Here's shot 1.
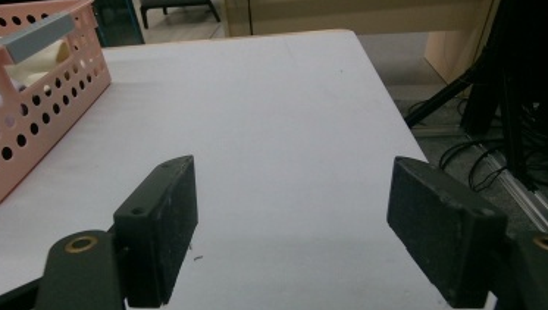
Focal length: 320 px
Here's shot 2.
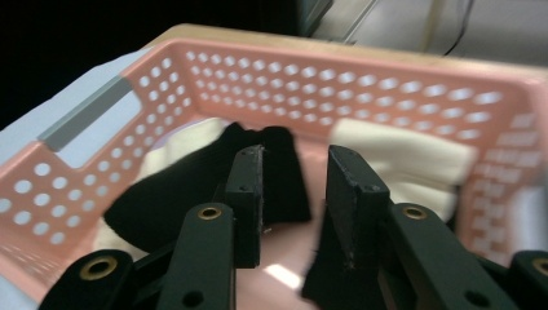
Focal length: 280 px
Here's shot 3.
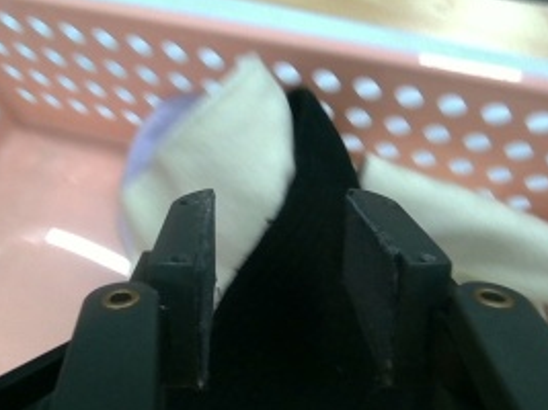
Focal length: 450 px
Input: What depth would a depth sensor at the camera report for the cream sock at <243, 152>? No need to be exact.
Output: 163mm.
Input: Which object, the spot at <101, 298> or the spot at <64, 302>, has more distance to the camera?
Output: The spot at <64, 302>.
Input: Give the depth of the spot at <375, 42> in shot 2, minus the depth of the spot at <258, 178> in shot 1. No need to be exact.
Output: 1405mm.
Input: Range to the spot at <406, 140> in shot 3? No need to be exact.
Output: 179mm.
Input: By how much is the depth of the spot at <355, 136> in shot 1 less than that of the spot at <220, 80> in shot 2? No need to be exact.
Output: 50mm.
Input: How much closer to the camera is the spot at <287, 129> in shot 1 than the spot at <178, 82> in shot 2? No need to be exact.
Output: 44mm.
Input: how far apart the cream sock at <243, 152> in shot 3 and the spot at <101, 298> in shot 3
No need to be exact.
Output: 103mm.
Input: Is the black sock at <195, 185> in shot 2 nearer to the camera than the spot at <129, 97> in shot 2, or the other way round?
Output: The black sock at <195, 185> in shot 2.
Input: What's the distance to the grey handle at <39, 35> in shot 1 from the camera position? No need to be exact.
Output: 215mm.
